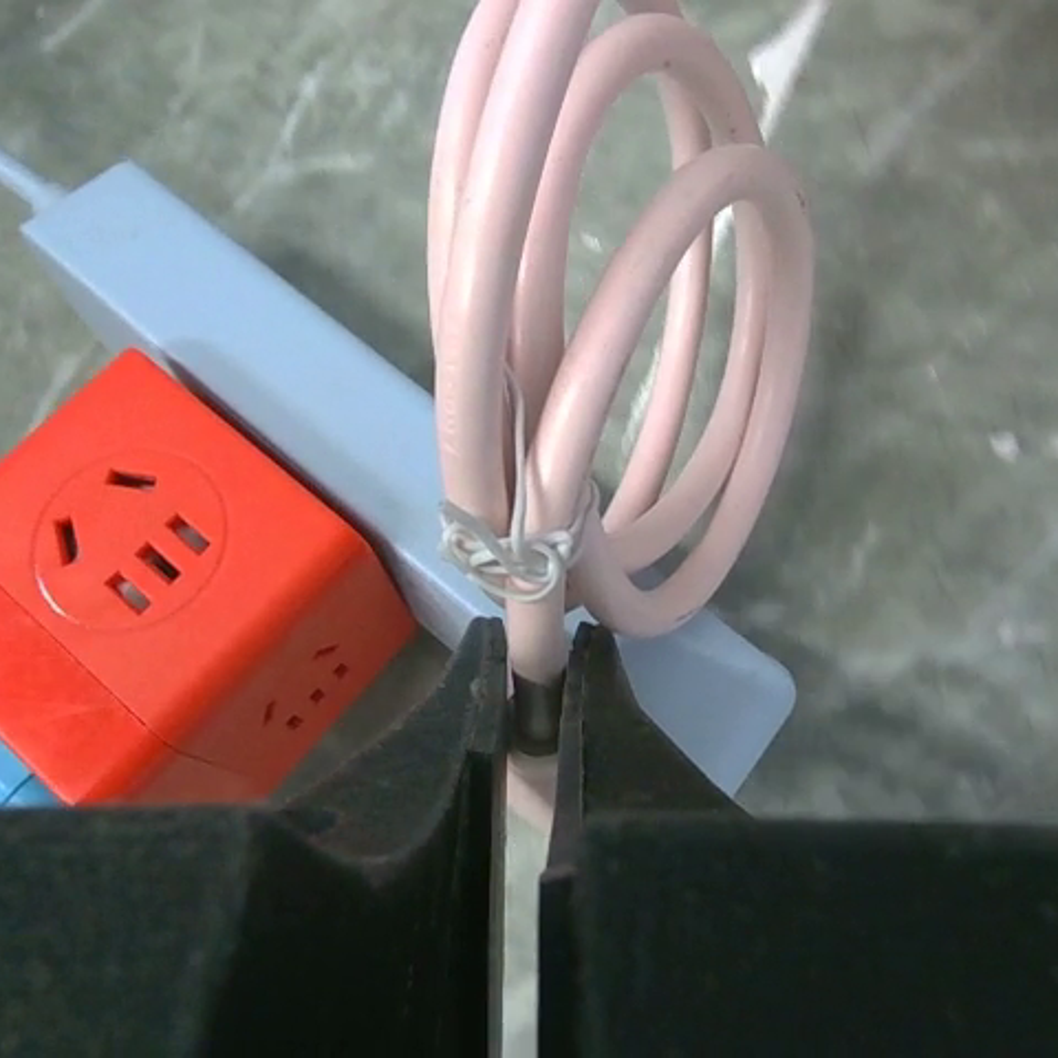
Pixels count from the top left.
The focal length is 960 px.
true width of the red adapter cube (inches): 2.8
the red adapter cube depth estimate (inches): 6.1
